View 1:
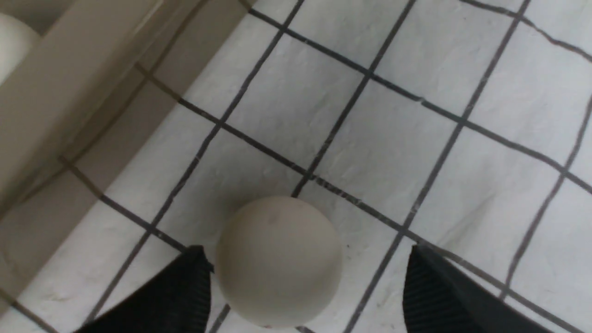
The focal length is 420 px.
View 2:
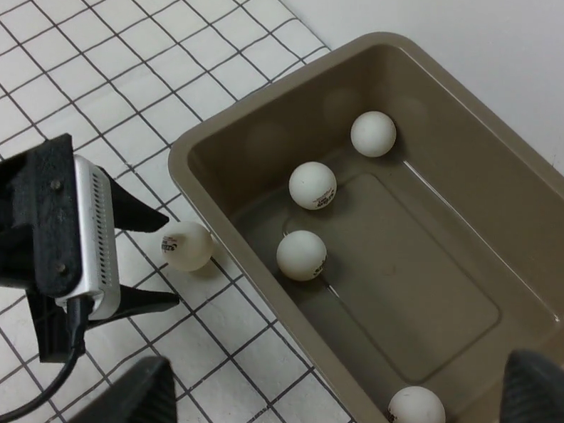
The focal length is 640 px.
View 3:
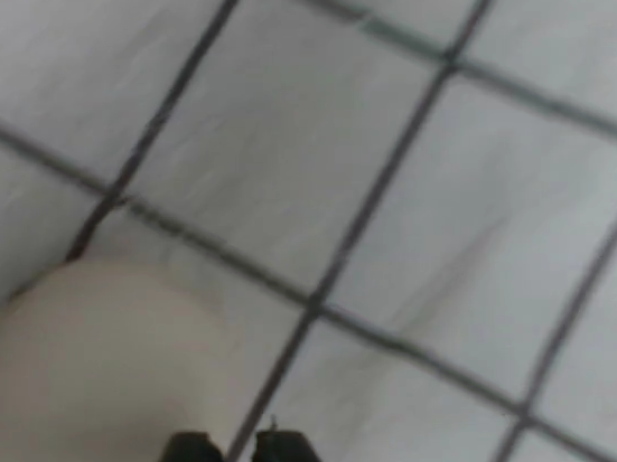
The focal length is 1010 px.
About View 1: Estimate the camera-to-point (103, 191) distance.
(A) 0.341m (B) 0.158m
(B)
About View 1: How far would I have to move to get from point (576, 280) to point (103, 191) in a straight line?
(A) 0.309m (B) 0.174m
(B)
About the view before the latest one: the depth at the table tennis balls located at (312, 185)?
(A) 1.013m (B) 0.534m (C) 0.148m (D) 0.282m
(B)
